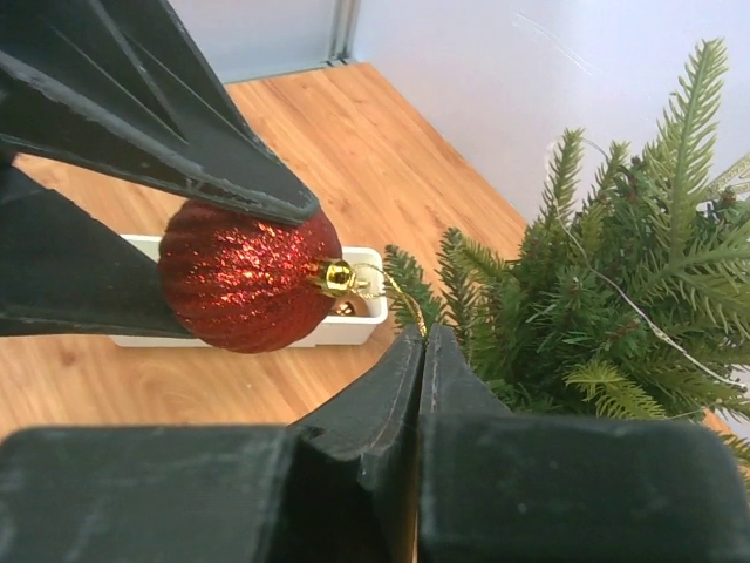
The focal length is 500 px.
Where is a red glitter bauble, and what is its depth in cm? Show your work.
Location: (237, 266)
Edges: (160, 272), (316, 285)
Size in the image = √((316 − 160)² + (285 − 272)²) = 157 px
Physical size ≈ 4.7 cm
Depth = focal length × physical size / size in the image = 500 × 4.7 / 157 = 15.0 cm
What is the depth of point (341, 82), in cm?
84.9
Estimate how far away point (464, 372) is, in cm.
10.5
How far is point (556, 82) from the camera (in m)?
0.653
